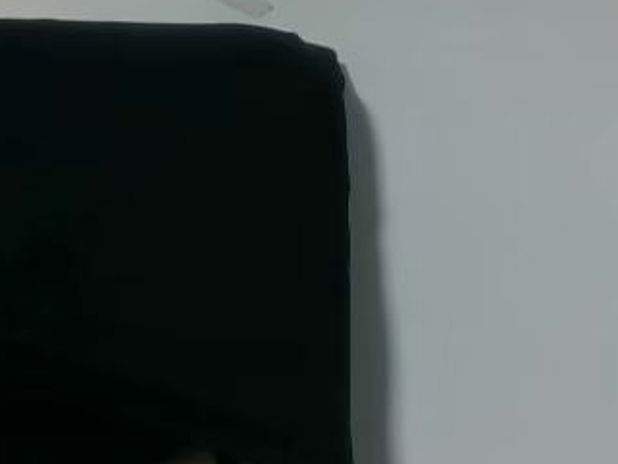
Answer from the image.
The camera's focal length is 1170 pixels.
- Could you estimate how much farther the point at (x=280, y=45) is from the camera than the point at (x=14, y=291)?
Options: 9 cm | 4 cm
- 9 cm
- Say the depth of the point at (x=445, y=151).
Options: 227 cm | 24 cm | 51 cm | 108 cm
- 51 cm
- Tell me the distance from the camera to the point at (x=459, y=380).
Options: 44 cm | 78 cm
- 44 cm
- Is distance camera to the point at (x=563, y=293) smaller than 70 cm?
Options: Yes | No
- Yes
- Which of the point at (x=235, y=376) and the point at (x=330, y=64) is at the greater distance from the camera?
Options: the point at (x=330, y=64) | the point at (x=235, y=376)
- the point at (x=330, y=64)
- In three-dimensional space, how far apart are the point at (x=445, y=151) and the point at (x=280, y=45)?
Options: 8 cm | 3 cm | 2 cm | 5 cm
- 8 cm
